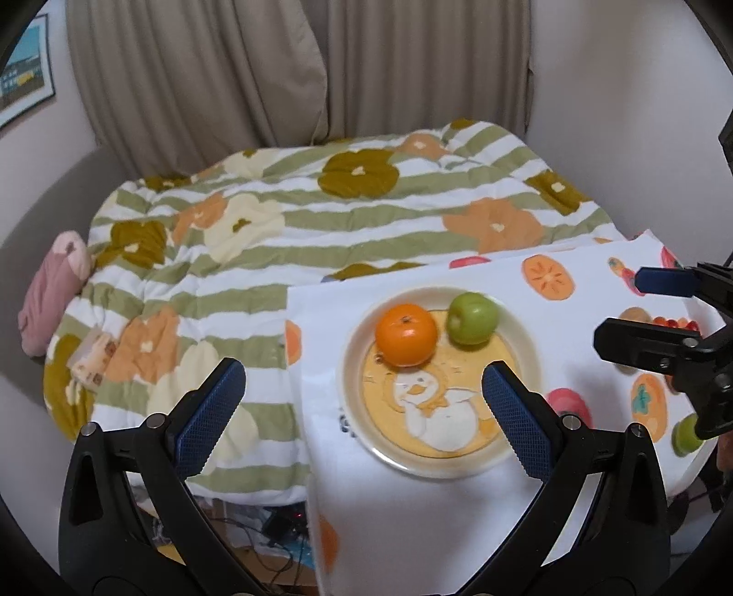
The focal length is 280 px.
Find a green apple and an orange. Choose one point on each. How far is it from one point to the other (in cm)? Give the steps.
Green apple: pixel (472, 321), depth ≈ 25.1 cm
Orange: pixel (406, 333), depth ≈ 24.4 cm
Difference in the image plane ≈ 6.5 cm
Depth difference = 25.1 - 24.4 = 0.7 cm
Distance = √(difference in the image plane² + depth difference²) = √(6.5² + 0.7²) = 6.5 cm
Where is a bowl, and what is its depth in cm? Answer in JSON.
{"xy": [362, 392], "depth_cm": 25.3}
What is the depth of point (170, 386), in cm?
44.6
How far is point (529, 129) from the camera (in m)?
1.134
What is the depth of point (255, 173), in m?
1.005
